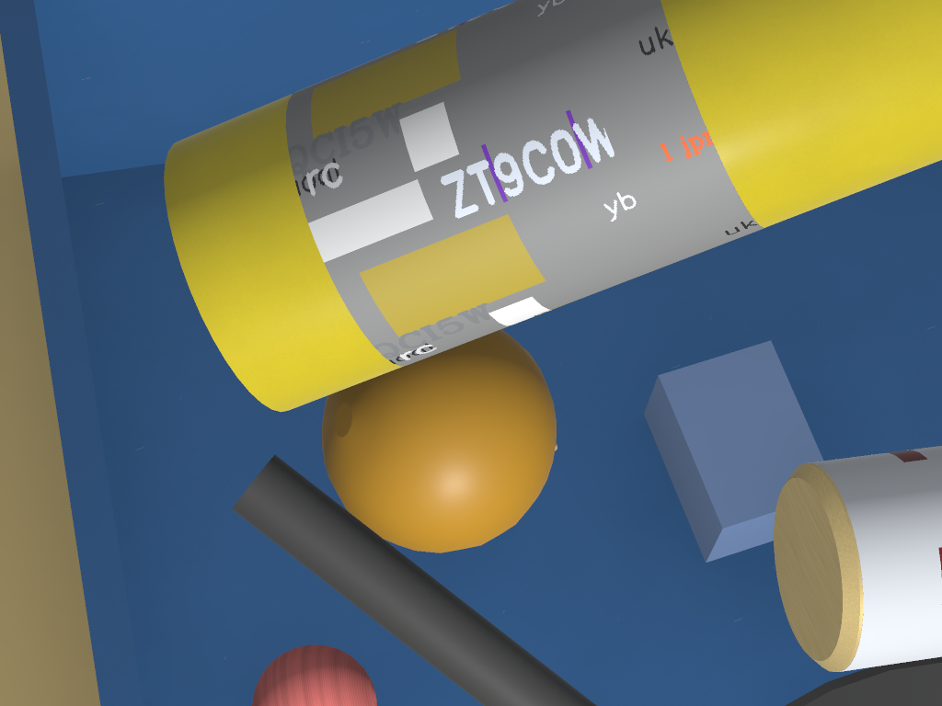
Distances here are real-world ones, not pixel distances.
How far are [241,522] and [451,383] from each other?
0.398 ft

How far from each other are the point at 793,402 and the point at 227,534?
0.195 meters

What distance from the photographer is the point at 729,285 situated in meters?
0.949

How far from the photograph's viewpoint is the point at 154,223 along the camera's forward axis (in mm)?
940

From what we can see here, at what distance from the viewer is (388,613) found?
826 mm

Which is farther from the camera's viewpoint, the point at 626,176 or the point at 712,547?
the point at 712,547

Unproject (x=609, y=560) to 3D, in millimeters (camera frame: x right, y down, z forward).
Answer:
(47, 70, 904)

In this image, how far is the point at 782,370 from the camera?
0.899 meters

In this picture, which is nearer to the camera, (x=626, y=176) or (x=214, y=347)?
(x=626, y=176)

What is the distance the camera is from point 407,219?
75.0cm

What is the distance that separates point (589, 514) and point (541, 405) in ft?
0.303

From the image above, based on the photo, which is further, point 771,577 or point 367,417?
point 771,577

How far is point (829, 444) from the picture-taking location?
0.927m

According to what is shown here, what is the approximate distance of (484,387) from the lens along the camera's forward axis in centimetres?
81.4

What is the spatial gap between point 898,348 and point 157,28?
0.284m

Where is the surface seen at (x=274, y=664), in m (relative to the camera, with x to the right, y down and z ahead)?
(-0.062, 0.099, 0.849)

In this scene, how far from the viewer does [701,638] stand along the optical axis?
895 millimetres

